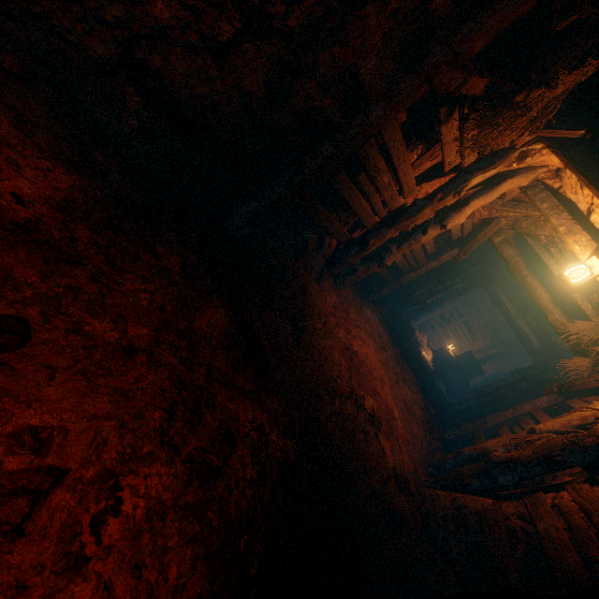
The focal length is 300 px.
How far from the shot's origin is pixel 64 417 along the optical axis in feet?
4.36

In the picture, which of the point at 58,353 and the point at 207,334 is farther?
the point at 207,334

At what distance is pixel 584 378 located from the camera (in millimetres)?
6246

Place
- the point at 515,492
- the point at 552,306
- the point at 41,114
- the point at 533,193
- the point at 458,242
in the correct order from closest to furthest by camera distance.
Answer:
the point at 41,114
the point at 515,492
the point at 533,193
the point at 552,306
the point at 458,242

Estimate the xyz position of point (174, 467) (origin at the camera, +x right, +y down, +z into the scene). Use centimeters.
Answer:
(-66, 89, 159)

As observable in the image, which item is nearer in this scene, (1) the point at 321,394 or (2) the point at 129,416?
(2) the point at 129,416

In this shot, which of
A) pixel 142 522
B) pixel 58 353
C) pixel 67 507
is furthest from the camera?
pixel 58 353

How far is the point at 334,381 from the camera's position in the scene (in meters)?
4.18

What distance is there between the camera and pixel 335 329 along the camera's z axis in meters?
4.99

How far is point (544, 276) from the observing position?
8633 mm

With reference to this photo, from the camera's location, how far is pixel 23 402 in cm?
126

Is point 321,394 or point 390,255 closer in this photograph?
point 321,394

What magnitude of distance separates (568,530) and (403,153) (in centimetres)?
473

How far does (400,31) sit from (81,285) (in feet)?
12.1

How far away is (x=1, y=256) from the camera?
1.54m

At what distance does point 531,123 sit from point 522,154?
136 cm

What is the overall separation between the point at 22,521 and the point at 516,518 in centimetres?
473

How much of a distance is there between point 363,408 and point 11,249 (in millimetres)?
4157

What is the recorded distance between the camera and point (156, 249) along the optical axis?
2451 millimetres

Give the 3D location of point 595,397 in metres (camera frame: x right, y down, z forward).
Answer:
(6.00, 1.98, 6.07)

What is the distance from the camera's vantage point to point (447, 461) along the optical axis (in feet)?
17.8

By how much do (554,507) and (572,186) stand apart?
5.10 metres

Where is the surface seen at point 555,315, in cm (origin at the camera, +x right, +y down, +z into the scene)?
(616, 39, 721)
